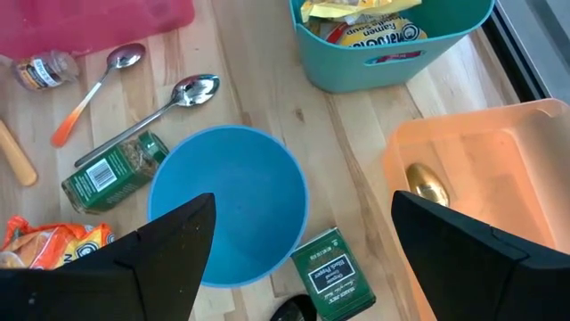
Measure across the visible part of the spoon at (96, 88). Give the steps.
Real span ≈ 16.1 cm
Endpoints: (52, 138), (136, 43)
Apparent span = √((136 − 52)² + (138 − 43)²) = 127 px
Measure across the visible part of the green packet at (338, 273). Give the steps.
Real span ≈ 5.7 cm
Endpoints: (307, 291), (357, 264)
Apparent span = √((357 − 307)² + (291 − 264)²) = 57 px
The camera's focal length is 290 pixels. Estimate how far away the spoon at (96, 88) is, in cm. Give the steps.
Distance = focal length × real span / apparent span = 290 × 16.1 / 127 = 36.8 cm
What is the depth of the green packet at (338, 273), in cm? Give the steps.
Distance = focal length × real span / apparent span = 290 × 5.7 / 57 = 29.0 cm
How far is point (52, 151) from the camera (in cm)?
35.8
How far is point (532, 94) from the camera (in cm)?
35.2
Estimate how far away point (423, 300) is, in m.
0.308
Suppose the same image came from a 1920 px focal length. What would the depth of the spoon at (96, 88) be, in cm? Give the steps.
Distance = focal length × real span / apparent span = 1920 × 16.1 / 127 = 243.4 cm
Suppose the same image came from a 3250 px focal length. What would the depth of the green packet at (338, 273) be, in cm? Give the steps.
Distance = focal length × real span / apparent span = 3250 × 5.7 / 57 = 325.0 cm
